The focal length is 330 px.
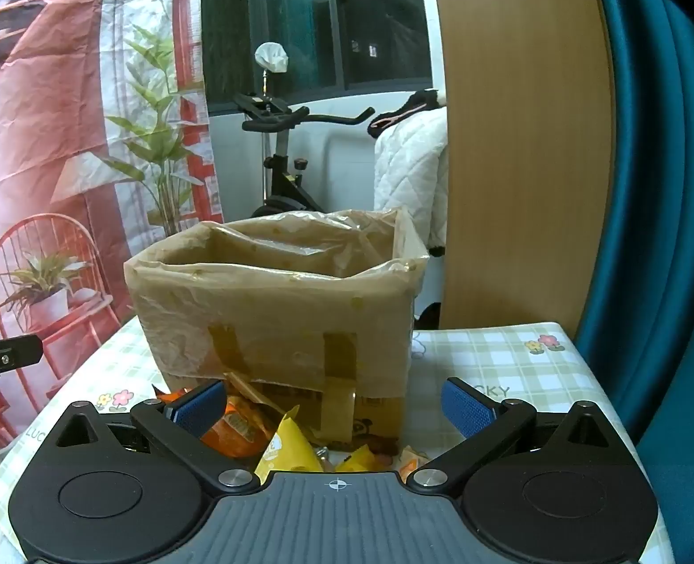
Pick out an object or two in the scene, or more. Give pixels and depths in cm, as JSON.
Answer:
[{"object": "orange packet", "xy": [236, 429], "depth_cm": 26.9}, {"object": "cardboard box", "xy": [278, 313], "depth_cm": 26.9}, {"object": "checked tablecloth", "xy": [503, 353], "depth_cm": 48.8}]

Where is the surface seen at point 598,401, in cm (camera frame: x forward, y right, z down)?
(36.0, 37.6, 17.0)

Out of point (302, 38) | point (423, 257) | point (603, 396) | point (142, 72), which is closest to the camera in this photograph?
point (423, 257)

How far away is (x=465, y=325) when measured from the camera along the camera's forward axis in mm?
723

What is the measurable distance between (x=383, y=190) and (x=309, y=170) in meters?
0.86

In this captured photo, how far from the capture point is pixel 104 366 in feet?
1.63

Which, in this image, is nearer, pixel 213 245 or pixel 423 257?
pixel 423 257

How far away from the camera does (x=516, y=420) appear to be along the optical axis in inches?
2.92

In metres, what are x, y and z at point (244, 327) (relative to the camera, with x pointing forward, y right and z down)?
(0.282, -0.091, 0.039)

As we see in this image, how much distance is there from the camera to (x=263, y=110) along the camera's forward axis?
3.886 ft

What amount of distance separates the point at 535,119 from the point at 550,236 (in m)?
0.22

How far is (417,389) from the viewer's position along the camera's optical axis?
0.44 meters

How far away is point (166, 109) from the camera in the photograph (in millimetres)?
894

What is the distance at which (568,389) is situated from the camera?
0.39 meters

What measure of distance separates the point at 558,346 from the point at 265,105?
1.39 metres

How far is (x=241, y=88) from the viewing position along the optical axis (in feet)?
5.23

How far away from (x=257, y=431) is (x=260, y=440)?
1.2 centimetres

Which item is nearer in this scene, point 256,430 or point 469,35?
point 256,430
